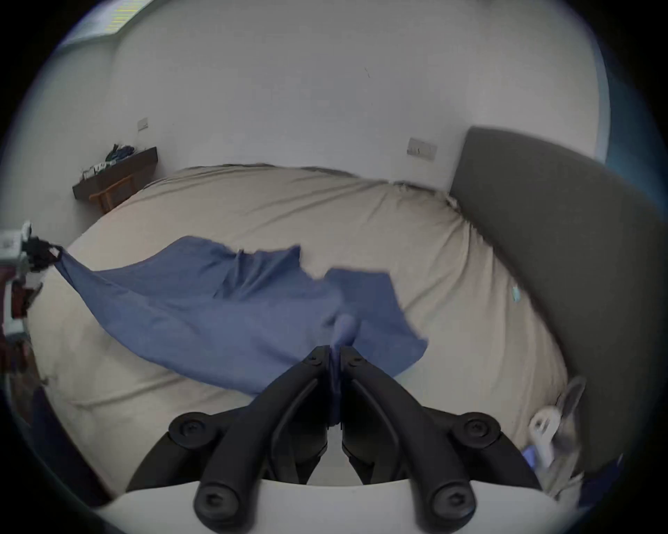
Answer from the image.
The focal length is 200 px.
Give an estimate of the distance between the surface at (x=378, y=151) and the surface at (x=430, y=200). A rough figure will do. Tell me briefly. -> 0.42 meters
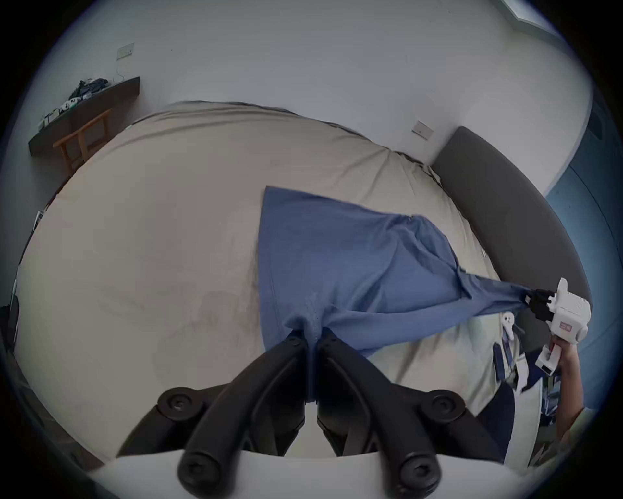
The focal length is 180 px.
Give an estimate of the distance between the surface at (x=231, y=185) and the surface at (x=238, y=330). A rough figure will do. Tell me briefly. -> 0.33 meters
